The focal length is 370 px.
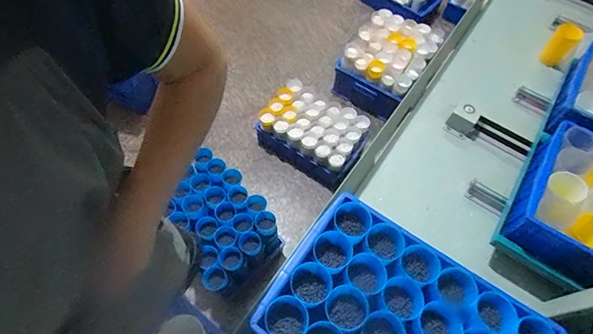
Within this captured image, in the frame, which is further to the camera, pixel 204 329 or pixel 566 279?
pixel 566 279

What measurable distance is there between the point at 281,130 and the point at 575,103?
0.85 m

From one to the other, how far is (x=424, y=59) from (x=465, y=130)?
2.317ft

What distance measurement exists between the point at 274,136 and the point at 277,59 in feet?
1.56

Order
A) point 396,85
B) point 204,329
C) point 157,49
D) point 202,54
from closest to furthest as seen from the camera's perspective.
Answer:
point 157,49 → point 202,54 → point 204,329 → point 396,85

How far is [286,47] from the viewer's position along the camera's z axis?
174.3 centimetres

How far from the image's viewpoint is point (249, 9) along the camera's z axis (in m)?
1.88

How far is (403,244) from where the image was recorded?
602 mm

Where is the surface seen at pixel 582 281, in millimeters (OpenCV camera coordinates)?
(505, 203, 647)

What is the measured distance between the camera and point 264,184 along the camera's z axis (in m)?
1.42

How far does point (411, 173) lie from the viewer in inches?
42.07

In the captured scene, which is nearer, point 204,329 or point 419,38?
point 204,329

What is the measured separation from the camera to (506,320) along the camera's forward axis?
21.71 inches

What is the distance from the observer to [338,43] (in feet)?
5.68

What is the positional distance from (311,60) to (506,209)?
3.818ft

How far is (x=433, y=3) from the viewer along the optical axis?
66.51 inches

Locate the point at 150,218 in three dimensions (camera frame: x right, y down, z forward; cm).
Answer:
(-15.7, 5.5, 39.3)

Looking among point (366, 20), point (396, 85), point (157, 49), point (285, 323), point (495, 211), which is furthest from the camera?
point (366, 20)

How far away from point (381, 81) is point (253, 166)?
604 millimetres

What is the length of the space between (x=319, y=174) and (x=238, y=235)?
433 mm

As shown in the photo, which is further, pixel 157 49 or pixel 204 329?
pixel 204 329

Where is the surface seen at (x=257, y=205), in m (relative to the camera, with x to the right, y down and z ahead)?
(-0.117, 0.117, 1.113)

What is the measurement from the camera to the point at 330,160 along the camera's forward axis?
51.13 inches
